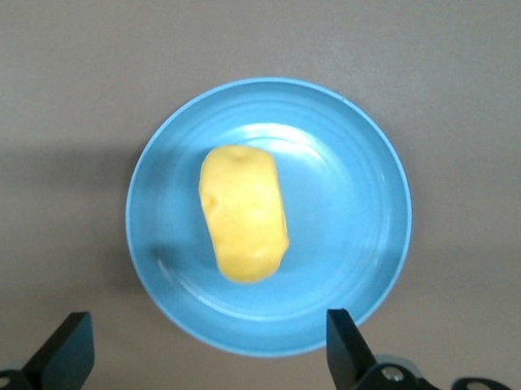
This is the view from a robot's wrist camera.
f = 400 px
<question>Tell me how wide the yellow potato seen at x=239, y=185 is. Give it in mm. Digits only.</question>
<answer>49</answer>
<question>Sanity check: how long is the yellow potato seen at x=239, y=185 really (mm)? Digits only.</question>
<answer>89</answer>
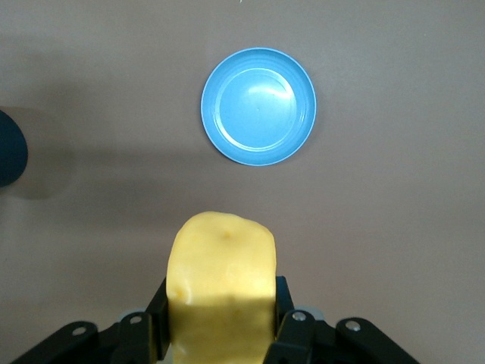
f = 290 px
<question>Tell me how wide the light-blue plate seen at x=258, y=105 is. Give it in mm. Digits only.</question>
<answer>196</answer>
